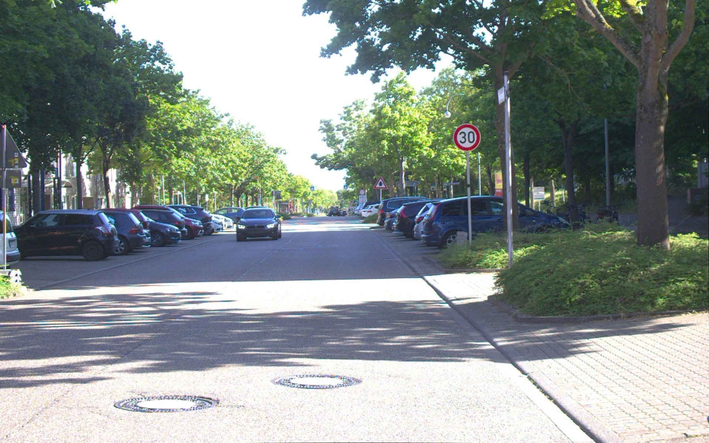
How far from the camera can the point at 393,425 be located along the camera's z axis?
897 cm

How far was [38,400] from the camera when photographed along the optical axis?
9.88 metres

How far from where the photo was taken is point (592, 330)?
14.4 meters

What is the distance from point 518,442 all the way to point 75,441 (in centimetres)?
290

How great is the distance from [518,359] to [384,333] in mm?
2972

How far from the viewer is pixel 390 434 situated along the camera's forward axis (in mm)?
8610

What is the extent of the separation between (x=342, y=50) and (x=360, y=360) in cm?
1693

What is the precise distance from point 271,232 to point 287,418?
149 ft

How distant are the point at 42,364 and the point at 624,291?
690 cm

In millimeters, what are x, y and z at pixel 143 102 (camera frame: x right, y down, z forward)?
(-10121, -5504, 61290)

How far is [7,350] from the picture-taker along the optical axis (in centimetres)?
1356

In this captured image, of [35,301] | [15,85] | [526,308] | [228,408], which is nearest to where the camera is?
[228,408]

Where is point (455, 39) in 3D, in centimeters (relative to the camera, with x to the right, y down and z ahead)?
(248, -421, 3022)

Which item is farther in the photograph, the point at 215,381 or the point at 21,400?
the point at 215,381

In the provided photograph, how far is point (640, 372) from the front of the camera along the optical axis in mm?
11084

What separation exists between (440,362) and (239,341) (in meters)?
2.88

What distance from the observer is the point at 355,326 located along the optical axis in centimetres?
1603

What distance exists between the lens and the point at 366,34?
28564mm

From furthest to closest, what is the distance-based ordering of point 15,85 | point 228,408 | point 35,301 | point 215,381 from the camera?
point 15,85
point 35,301
point 215,381
point 228,408

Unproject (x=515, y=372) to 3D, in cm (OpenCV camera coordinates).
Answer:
(152, 145, 1181)

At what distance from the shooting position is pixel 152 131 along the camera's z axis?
6513cm

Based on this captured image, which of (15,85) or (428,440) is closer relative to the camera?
(428,440)

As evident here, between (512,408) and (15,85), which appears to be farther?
(15,85)
